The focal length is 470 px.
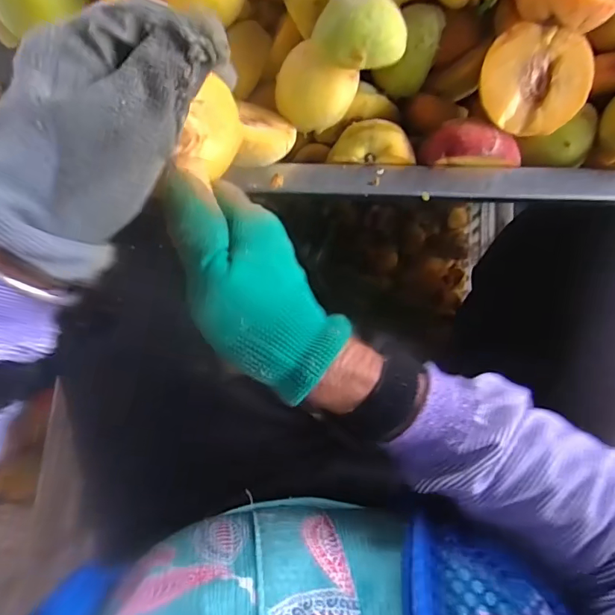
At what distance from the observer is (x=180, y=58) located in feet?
0.63

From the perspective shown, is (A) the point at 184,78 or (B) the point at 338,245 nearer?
(A) the point at 184,78

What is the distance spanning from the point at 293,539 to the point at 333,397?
0.262ft

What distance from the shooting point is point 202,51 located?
192 millimetres

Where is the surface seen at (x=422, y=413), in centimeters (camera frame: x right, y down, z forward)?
(5.5, 5.1, 22.7)

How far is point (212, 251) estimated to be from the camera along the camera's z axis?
0.21 m

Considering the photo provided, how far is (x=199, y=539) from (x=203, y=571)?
0.03 metres

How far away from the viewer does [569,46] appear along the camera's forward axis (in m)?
0.29

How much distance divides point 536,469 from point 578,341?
0.19 metres

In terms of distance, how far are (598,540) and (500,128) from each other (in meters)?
0.24

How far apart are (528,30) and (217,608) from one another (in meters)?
0.36

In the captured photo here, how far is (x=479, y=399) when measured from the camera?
0.23m

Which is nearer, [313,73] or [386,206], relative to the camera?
[313,73]

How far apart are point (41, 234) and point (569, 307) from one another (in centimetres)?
37.7

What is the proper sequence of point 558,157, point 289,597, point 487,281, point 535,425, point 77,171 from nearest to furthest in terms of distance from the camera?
point 77,171 < point 289,597 < point 535,425 < point 558,157 < point 487,281

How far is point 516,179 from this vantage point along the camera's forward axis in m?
0.33

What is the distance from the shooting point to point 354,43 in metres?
0.29

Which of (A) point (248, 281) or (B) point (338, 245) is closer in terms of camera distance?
(A) point (248, 281)

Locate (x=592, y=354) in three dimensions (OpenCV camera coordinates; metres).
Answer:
(0.224, 0.037, 0.371)

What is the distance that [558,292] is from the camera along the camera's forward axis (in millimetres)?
392

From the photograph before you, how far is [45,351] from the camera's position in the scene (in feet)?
0.76

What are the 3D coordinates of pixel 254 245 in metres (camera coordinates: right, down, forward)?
(-0.025, -0.029, 0.220)

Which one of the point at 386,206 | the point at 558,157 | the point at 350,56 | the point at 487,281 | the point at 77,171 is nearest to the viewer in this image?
the point at 77,171
